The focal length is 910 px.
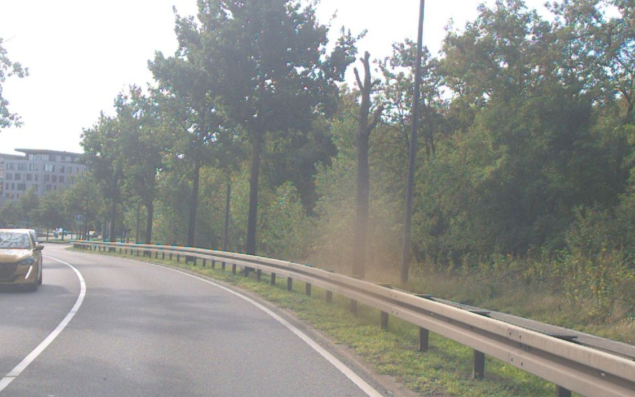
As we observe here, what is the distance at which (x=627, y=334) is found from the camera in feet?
45.3

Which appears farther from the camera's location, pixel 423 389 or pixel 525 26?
pixel 525 26

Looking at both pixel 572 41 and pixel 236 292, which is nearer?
pixel 236 292

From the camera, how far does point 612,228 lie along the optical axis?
29444 millimetres

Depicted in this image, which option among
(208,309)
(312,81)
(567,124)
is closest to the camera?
(208,309)

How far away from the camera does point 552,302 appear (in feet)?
56.6

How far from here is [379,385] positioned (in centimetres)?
901

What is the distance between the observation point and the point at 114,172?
176ft

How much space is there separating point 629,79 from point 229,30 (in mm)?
15042

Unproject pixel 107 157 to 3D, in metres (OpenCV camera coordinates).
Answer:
(-12.33, -2.31, 53.05)

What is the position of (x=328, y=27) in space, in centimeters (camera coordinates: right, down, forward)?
(34, -528, 2978)

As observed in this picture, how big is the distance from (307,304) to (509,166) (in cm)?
2062

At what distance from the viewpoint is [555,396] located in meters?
8.02

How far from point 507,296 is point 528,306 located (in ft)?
6.79

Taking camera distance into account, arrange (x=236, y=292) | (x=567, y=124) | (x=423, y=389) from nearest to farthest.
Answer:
(x=423, y=389)
(x=236, y=292)
(x=567, y=124)

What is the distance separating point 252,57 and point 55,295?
11.2 meters

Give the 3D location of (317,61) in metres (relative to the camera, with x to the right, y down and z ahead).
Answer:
(-0.02, -3.84, 27.06)

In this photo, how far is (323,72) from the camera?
94.5ft

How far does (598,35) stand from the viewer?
3475 cm

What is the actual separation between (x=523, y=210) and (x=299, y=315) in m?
21.1

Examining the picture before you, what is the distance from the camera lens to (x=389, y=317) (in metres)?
13.1

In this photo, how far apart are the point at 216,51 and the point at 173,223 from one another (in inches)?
1725

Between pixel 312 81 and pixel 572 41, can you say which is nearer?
pixel 312 81
